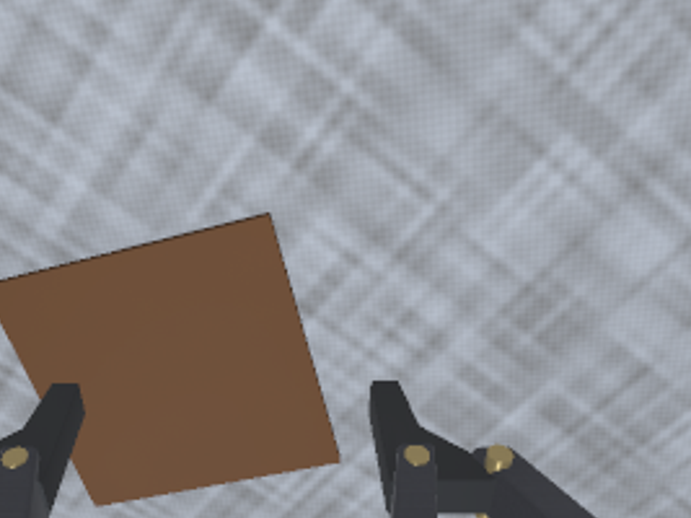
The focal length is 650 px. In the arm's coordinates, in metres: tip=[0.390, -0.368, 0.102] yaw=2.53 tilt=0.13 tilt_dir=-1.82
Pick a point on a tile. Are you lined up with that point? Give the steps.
Tile: at (174, 361)
Spot straight below the gripper: (236, 338)
Offset right in the image ≈ -0.016 m
Offset up in the image ≈ -0.008 m
Image right, in the arm's axes = (cos(yaw), sin(yaw)) = (cos(2.53), sin(2.53)) = (-0.819, 0.574)
Image up, in the arm's axes = (-sin(yaw), cos(yaw)) = (-0.574, -0.819)
Move = offset right · image right + offset up · image up = -0.016 · (-0.819, 0.574) + (-0.008) · (-0.574, -0.819) = (0.018, -0.003) m
New position = tip + move = (0.390, -0.368) + (0.018, -0.003) = (0.408, -0.371) m
Distance to move = √(0.018² + (-0.003)²) = 0.018 m
Lined up (within 0.02 m)? 0.018 < 0.02, so yes
